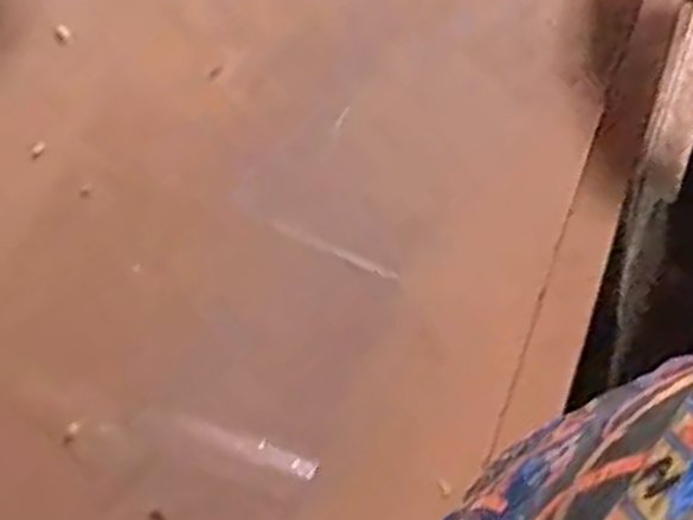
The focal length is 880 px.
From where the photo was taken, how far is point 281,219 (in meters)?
0.533

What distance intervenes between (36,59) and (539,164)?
331mm

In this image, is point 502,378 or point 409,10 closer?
point 502,378

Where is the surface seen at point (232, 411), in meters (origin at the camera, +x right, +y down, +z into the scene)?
(-0.064, 0.084, 0.502)

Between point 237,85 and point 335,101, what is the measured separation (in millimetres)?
63

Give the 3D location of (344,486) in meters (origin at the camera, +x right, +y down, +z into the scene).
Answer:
(-0.001, 0.120, 0.481)

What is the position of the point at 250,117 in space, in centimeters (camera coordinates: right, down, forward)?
(-6.0, -9.0, 54.5)

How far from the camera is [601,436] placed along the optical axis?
257 mm

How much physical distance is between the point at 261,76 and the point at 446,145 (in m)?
0.125

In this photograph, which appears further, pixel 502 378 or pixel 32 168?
pixel 32 168

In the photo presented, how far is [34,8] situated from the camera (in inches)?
22.72

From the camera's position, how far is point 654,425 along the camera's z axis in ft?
0.790

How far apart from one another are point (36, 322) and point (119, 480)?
0.106m

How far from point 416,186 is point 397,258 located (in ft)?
0.153

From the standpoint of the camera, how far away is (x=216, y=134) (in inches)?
21.36

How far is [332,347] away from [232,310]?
6.3 centimetres

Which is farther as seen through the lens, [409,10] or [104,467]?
[409,10]

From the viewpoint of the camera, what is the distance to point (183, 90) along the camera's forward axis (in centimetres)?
55.0

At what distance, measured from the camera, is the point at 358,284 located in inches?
20.55

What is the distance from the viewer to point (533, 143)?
0.530 meters

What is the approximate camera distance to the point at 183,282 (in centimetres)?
52.4
